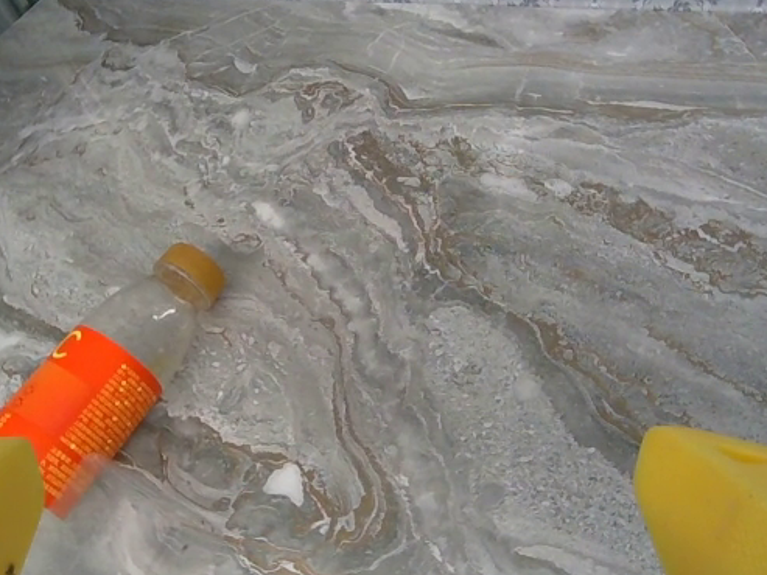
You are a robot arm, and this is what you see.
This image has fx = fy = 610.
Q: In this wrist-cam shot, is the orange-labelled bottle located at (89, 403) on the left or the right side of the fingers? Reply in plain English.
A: Relative to my fingers, the orange-labelled bottle located at (89, 403) is on my left.
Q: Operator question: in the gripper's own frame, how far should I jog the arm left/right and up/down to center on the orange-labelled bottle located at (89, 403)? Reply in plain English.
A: To line the gripper up with the orange-labelled bottle located at (89, 403) in its own frame, it should move 4.6 inches to the left and 4.9 inches down.
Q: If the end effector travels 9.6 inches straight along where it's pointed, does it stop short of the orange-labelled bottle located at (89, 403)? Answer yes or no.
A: no
